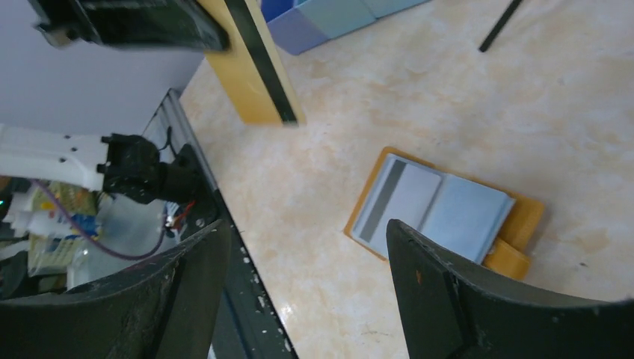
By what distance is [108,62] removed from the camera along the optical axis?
650mm

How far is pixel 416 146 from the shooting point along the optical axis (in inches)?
12.75

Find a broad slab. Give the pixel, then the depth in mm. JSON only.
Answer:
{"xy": [250, 67], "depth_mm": 181}

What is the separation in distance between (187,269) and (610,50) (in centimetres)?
32.3

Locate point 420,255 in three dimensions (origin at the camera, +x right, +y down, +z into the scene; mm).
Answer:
(33, 23, 103)

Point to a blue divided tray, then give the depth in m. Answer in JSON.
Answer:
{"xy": [329, 19], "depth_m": 0.389}

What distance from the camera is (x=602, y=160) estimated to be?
22.9 centimetres

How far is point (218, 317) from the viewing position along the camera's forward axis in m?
0.439

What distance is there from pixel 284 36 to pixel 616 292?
0.426 meters

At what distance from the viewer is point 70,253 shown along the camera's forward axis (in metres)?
0.842

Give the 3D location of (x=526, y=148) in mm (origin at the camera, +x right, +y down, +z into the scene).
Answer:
(171, -27, 261)

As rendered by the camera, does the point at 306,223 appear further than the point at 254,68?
Yes

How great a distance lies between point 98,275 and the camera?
0.746 meters

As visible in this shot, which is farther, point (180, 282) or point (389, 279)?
point (389, 279)

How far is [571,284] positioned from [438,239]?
0.092 m

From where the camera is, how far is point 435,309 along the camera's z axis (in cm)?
9.1

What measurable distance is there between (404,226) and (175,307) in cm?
8.7

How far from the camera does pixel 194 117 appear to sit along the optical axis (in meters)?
0.644

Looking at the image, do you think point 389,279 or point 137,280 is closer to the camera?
point 137,280
